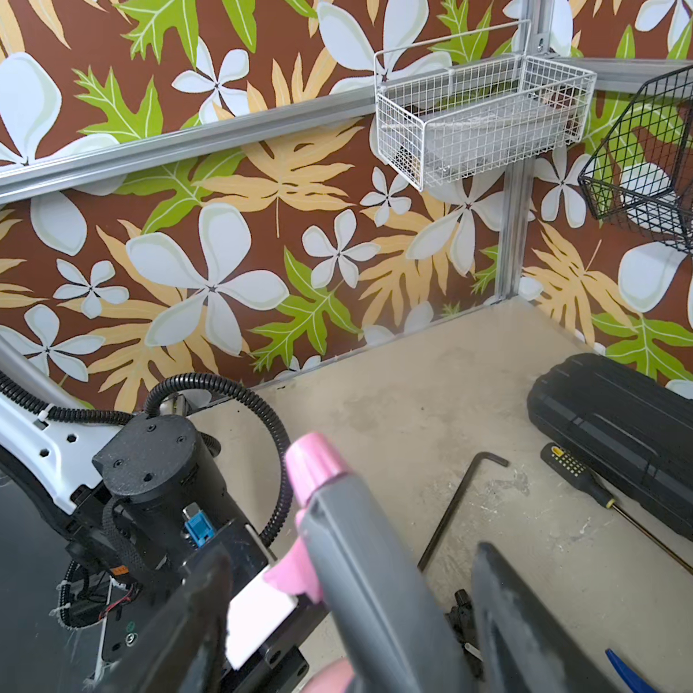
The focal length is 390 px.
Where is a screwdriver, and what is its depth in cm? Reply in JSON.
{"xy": [560, 460], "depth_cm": 51.0}
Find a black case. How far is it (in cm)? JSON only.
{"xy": [687, 463], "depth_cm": 43.5}
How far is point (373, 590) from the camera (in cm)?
8.7
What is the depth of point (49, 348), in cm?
63.0
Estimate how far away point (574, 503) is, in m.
0.49
